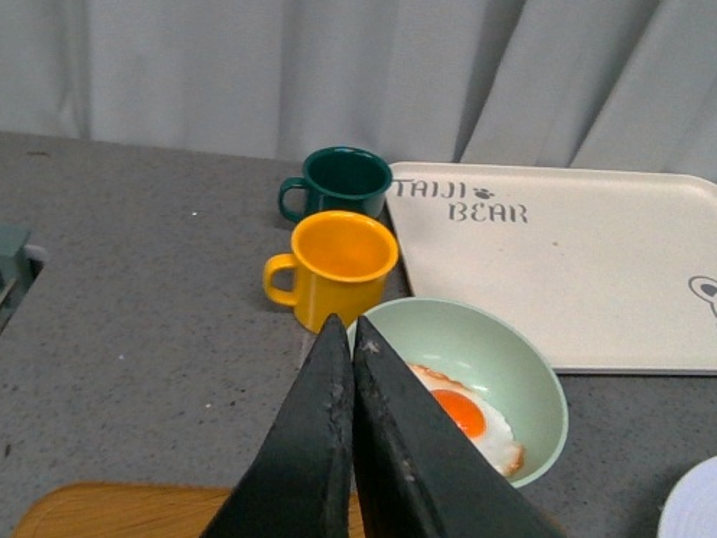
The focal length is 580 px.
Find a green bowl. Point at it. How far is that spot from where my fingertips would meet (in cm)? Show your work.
Where the fingertips would meet: at (336, 350), depth ~ 10.2 cm
Green bowl: at (518, 359), depth ~ 36.3 cm
Ahead = object depth - fingertip depth = 36.3 - 10.2 = 26.1 cm
Right of the fingertips ~ 13.8 cm
Down from the fingertips ~ 6.1 cm
Straight-line distance = sqrt(ahead**2 + right**2 + down**2) = sqrt(26.1**2 + 13.8**2 + 6.1**2) = 30.1 cm
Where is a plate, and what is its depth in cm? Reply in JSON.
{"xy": [709, 515], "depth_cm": 31.0}
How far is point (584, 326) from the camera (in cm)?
45.5
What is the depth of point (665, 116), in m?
0.570
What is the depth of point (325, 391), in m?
0.077
